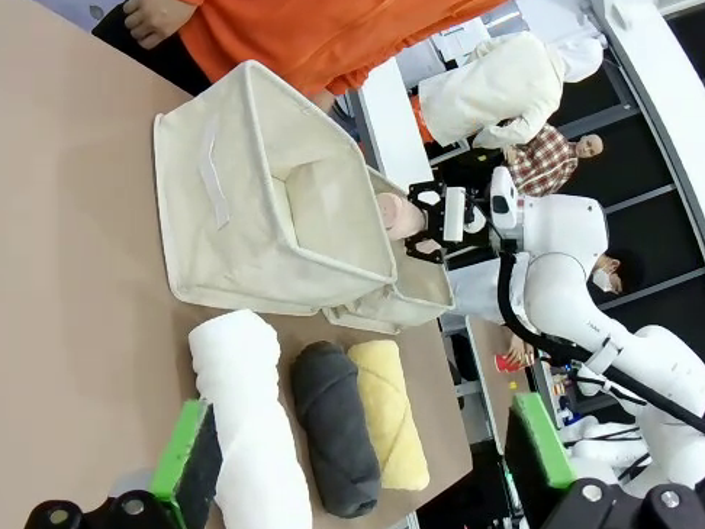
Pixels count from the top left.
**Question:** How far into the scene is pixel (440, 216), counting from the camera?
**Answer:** ~0.81 m

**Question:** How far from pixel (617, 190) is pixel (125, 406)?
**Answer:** ~4.64 m

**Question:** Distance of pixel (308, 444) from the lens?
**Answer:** ~0.61 m

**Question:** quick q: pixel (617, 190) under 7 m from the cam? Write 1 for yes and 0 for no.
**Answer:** 1

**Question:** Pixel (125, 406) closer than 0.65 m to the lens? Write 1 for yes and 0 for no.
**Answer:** 1

